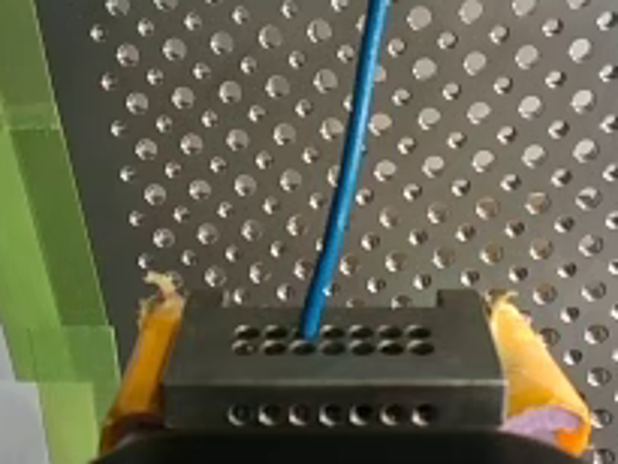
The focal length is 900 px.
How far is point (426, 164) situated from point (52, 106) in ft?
0.52

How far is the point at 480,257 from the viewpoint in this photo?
1.249 feet

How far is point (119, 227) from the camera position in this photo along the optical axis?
39.7cm

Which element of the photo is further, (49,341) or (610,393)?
(49,341)

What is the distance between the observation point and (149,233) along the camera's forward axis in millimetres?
396

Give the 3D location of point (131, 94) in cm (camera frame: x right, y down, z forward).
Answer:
(-7.4, -5.7, 37.8)

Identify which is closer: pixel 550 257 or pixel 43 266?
pixel 550 257

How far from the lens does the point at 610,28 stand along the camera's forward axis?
13.57 inches

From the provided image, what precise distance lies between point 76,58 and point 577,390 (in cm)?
25.6

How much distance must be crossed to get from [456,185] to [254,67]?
0.10 metres

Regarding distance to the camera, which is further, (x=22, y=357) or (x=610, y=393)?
(x=22, y=357)

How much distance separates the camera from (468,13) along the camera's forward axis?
13.85 inches

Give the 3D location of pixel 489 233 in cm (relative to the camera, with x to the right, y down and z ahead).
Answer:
(7.5, 0.1, 37.7)

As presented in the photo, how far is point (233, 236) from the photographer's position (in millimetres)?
391

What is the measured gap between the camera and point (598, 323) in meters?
0.38

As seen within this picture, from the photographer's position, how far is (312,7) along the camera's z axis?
1.168 feet

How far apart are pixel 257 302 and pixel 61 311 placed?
0.09 metres

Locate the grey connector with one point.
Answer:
[339, 393]

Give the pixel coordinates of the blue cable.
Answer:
[354,128]
